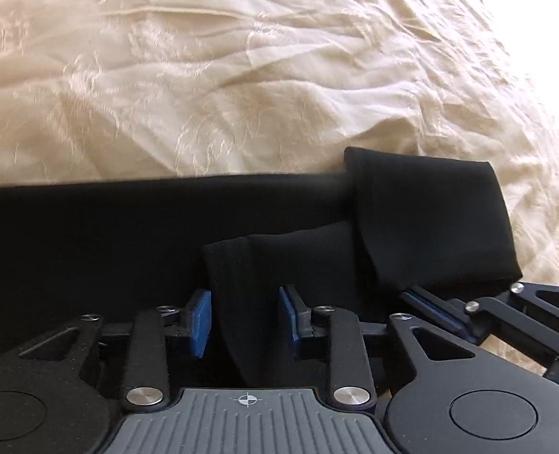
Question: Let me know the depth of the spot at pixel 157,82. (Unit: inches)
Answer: The spot at pixel 157,82 sits about 6.6 in away.

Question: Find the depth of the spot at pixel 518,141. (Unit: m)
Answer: The camera is 0.331 m from the spot at pixel 518,141.

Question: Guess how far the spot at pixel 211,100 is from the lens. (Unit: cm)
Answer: Approximately 17.8 cm.

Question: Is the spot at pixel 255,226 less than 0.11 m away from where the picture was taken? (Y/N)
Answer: N

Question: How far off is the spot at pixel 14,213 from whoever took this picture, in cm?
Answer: About 10.7 cm.

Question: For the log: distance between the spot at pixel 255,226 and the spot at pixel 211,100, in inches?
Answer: It comes to 3.1 in.

